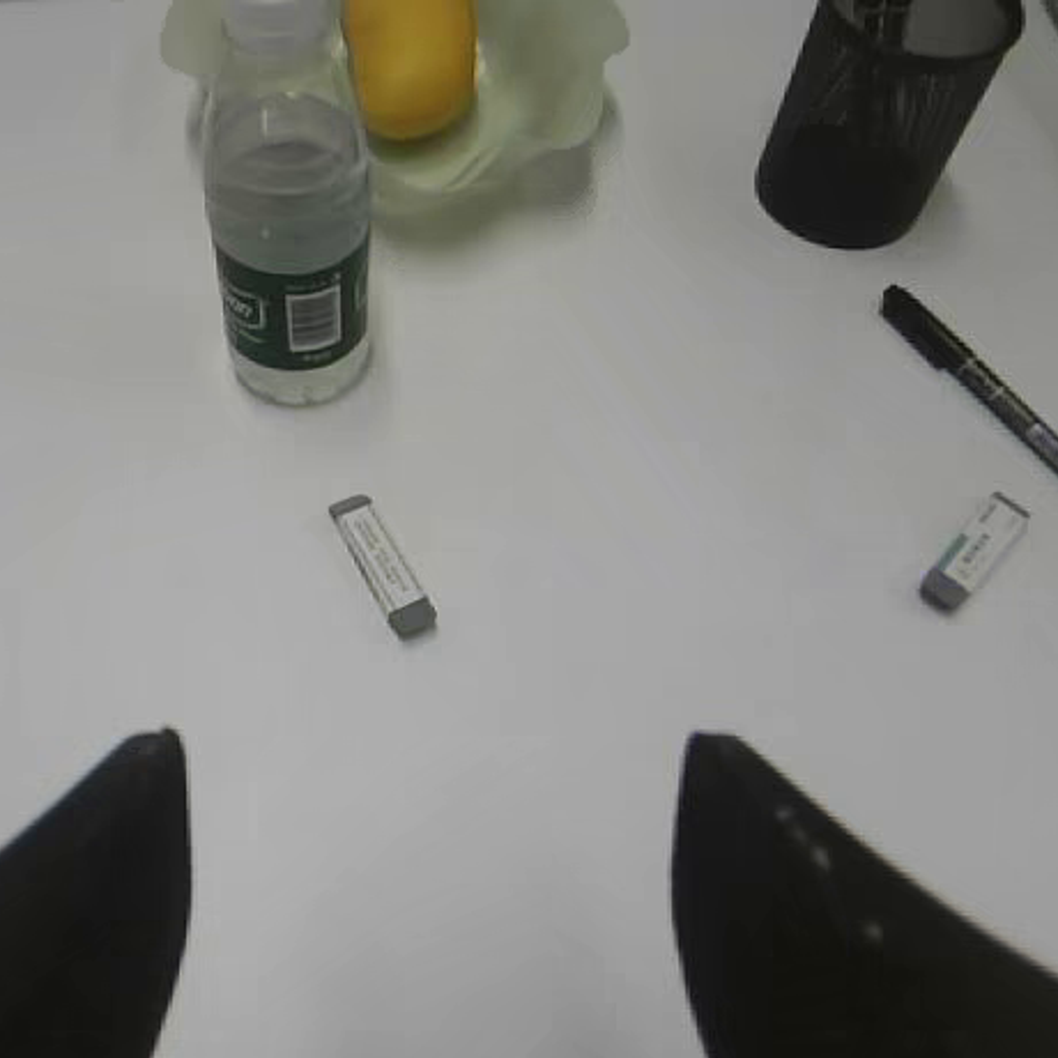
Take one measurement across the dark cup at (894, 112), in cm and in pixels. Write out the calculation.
Real size ≈ 7.3 cm
Edges: (794, 75), (960, 137)
Size in pixels = √((960 - 794)² + (137 - 75)²) = 177 px
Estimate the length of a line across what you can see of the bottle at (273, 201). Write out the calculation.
Real size ≈ 5.6 cm
Edges: (208, 205), (369, 197)
Size in pixels = √((369 - 208)² + (205 - 197)²) = 161 px
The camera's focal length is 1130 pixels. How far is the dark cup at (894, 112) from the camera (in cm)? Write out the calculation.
Distance from the camera = focal length · real size / size in pixels = 1130 · 7.3 / 177 = 46.6 cm
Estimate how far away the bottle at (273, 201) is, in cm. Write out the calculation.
Distance from the camera = focal length · real size / size in pixels = 1130 · 5.6 / 161 = 39.3 cm
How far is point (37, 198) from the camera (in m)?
0.526
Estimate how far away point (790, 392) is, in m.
0.476
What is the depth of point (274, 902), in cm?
35.7
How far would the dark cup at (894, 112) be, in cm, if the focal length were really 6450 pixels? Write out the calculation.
Distance from the camera = focal length · real size / size in pixels = 6450 · 7.3 / 177 = 266.0 cm
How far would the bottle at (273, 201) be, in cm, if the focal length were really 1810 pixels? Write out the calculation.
Distance from the camera = focal length · real size / size in pixels = 1810 · 5.6 / 161 = 63.0 cm
